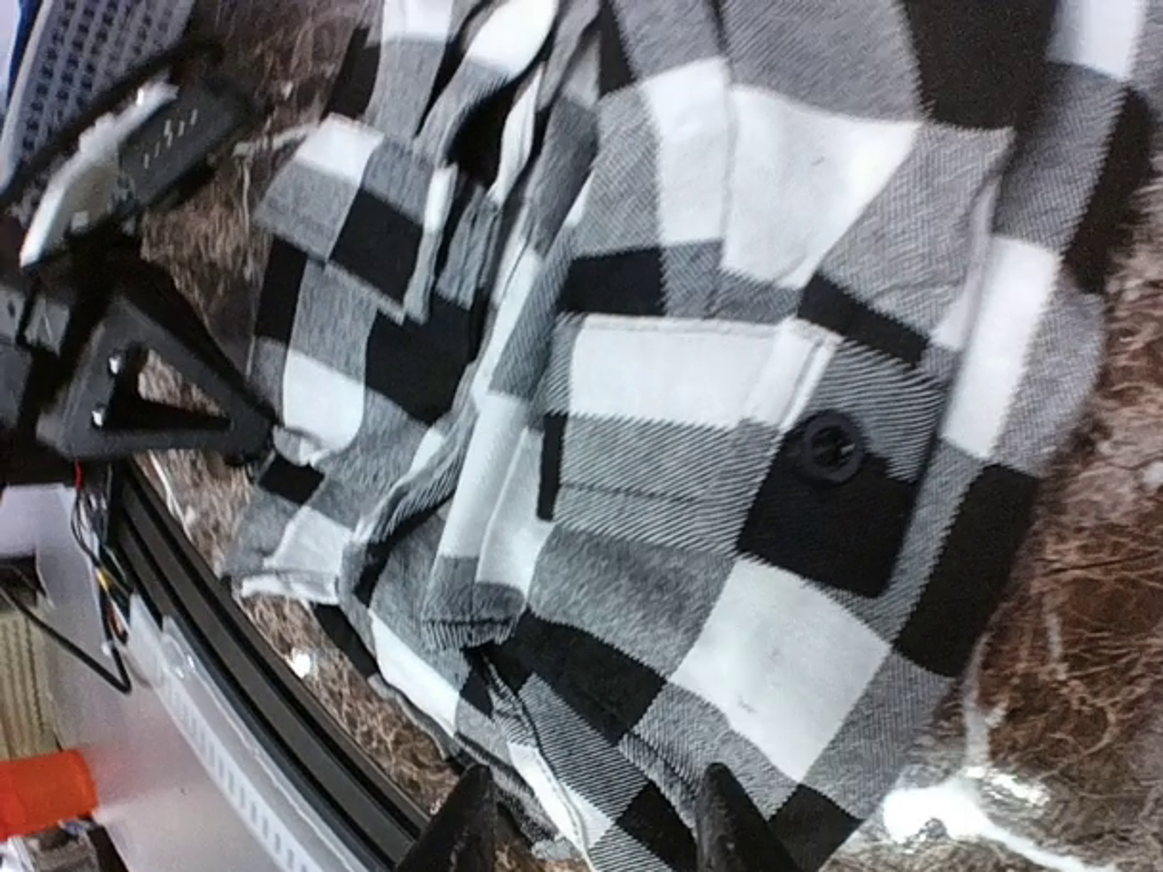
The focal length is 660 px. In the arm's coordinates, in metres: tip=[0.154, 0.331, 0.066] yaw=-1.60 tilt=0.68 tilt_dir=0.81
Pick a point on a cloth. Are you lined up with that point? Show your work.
Cloth: pixel (702, 521)
Where the gripper would land if lowered vertically: (713, 694)
Gap right in the picture ~ 0.006 m
Gap up in the picture ~ 0.041 m
Picture right, in the arm's axes = (cos(yaw), sin(yaw)) = (cos(-1.60), sin(-1.60)) = (-0.029, -1.000)
Picture up, in the arm's axes = (-sin(yaw), cos(yaw)) = (1.000, -0.029)
Move = gap right * picture right + gap up * picture up = 0.006 * (-0.029, -1.000) + 0.041 * (1.000, -0.029) = (0.041, -0.007) m
New position = tip + move = (0.154, 0.331) + (0.041, -0.007) = (0.195, 0.324) m
Distance to move = sqrt(0.041**2 + (-0.007)**2) = 0.042 m
Lined up (within 0.02 m)? 0.042 >= 0.02, so no
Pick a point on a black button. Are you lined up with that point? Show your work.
Black button: pixel (831, 444)
Where the gripper would land if lowered vertically: (713, 694)
Gap right in the picture ~ 0.027 m
Gap up in the picture ~ 0.054 m
Picture right, in the arm's axes = (cos(yaw), sin(yaw)) = (cos(-1.60), sin(-1.60)) = (-0.029, -1.000)
Picture up, in the arm's axes = (-sin(yaw), cos(yaw)) = (1.000, -0.029)
Move = gap right * picture right + gap up * picture up = 0.027 * (-0.029, -1.000) + 0.054 * (1.000, -0.029) = (0.053, -0.029) m
New position = tip + move = (0.154, 0.331) + (0.053, -0.029) = (0.207, 0.302) m
Distance to move = sqrt(0.053**2 + (-0.029)**2) = 0.060 m
Lined up (within 0.02 m)? 0.060 >= 0.02, so no
